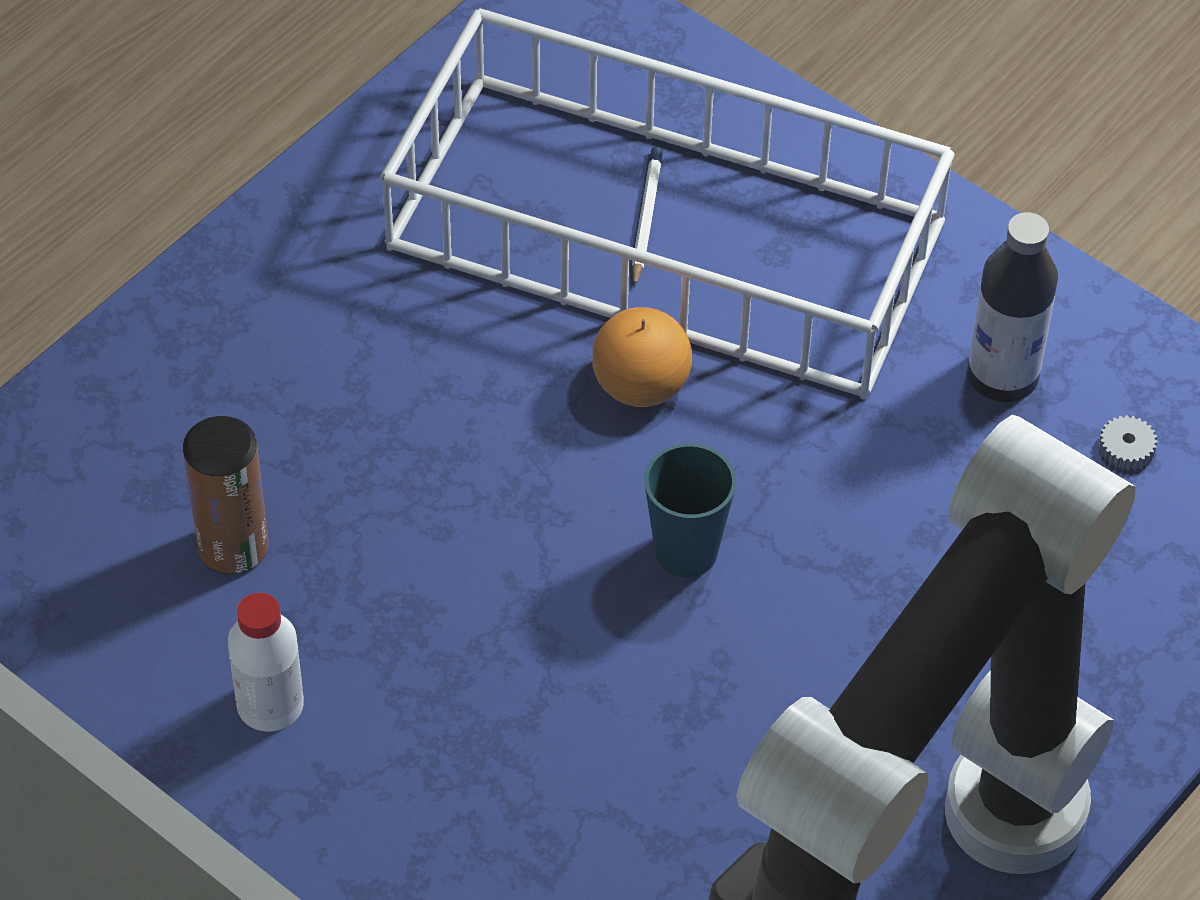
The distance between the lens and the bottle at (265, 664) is 2.4m.
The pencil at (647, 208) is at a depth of 2.7m.
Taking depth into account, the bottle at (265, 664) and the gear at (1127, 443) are 0.7m apart.
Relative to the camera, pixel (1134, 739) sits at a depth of 2.5m.
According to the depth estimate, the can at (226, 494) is 2.5m from the camera.
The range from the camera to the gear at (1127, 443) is 2.6m.
